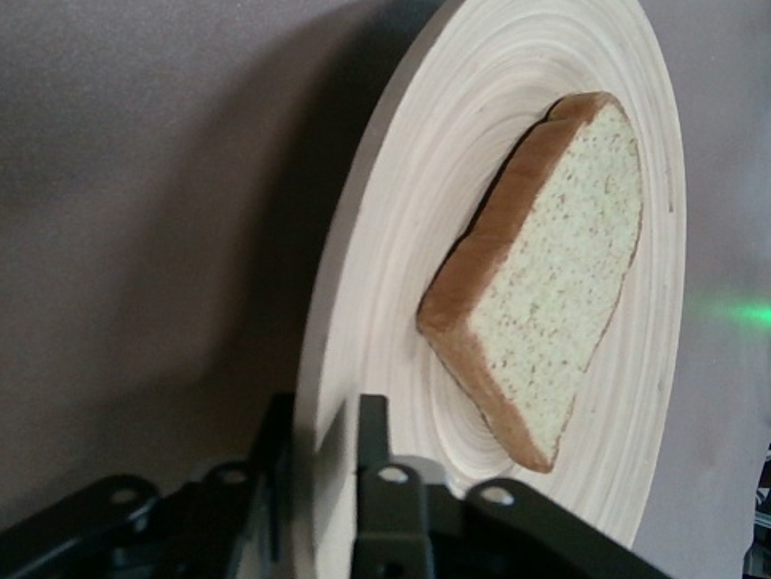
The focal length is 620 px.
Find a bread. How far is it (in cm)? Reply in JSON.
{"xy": [516, 308], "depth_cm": 21.9}
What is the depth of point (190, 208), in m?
0.16
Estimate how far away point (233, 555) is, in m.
0.09
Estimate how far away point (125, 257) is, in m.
0.15
